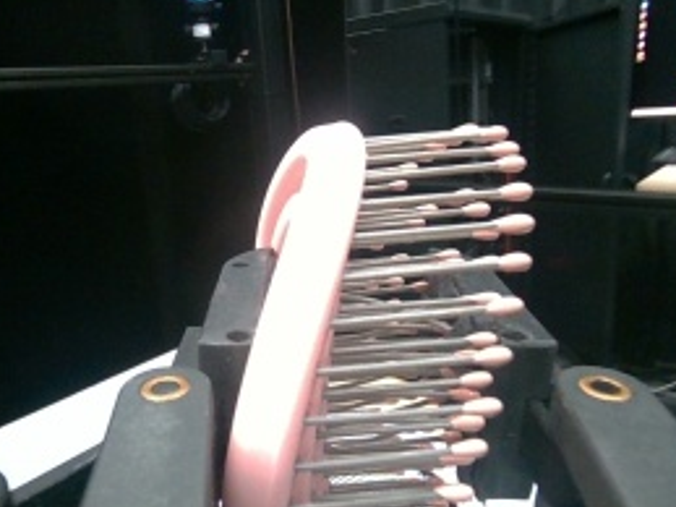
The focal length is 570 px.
Q1. Range to point x=674, y=194 in metres? Leave out the unit.
A1. 1.0

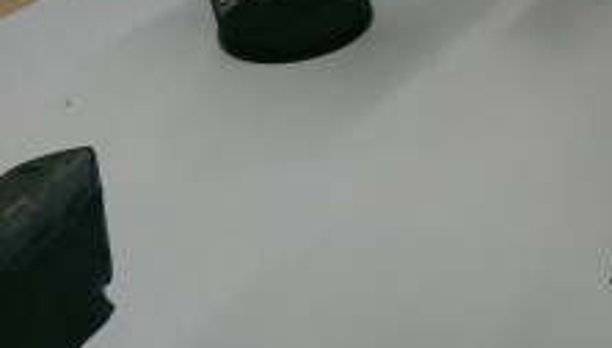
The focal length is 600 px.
Q2. Range to point x=293, y=244 in metres? Leave out the unit.
A2. 0.2

